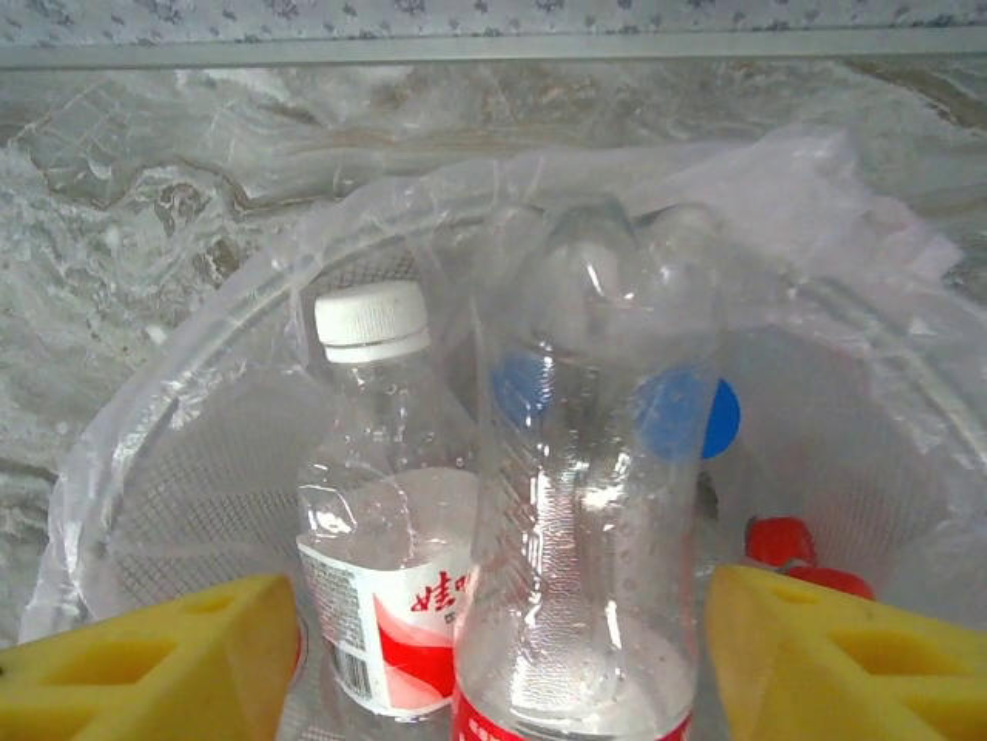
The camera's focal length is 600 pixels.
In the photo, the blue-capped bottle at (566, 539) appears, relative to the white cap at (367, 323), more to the right.
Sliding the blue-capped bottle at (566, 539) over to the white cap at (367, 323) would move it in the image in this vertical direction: up.
